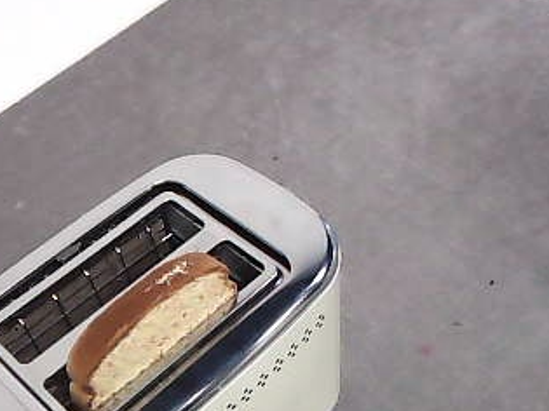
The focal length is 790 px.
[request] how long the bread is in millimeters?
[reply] The longest measurement of the bread is around 103 mm.
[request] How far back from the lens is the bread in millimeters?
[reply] The distance from the camera to the bread comes out to 407 mm.
